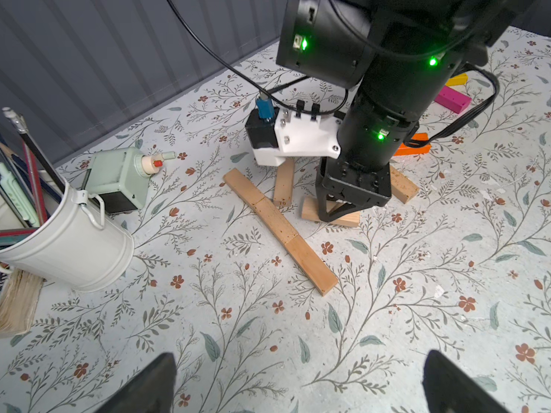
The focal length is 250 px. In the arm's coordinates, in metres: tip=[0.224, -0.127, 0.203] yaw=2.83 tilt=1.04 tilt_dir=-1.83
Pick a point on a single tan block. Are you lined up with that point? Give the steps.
Single tan block: pixel (282, 185)
Spot straight below the gripper: (315, 380)
Offset right in the image ≈ -0.038 m
Offset up in the image ≈ 0.228 m
Image right, in the arm's axes = (cos(yaw), sin(yaw)) = (cos(2.83), sin(2.83)) = (-0.952, 0.307)
Image up, in the arm's axes = (-sin(yaw), cos(yaw)) = (-0.307, -0.952)
Move = offset right · image right + offset up · image up = -0.038 · (-0.952, 0.307) + 0.228 · (-0.307, -0.952) = (-0.034, -0.229) m
Goal = tip + move = (0.224, -0.127) + (-0.034, -0.229) = (0.190, -0.356) m
Distance to move = √((-0.034)² + (-0.229)²) = 0.232 m
Lined up (within 0.02 m)? 0.232 ≥ 0.02, so no
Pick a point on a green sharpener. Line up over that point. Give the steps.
Green sharpener: pixel (121, 179)
Spot straight below the gripper: (315, 380)
Offset right in the image ≈ -0.252 m
Offset up in the image ≈ 0.219 m
Image right, in the arm's axes = (cos(yaw), sin(yaw)) = (cos(2.83), sin(2.83)) = (-0.952, 0.307)
Image up, in the arm's axes = (-sin(yaw), cos(yaw)) = (-0.307, -0.952)
Move = offset right · image right + offset up · image up = -0.252 · (-0.952, 0.307) + 0.219 · (-0.307, -0.952) = (0.173, -0.286) m
Goal = tip + move = (0.224, -0.127) + (0.173, -0.286) = (0.397, -0.413) m
Distance to move = √(0.173² + (-0.286)²) = 0.334 m
Lined up before the move (within 0.02 m)? 0.334 ≥ 0.02, so no
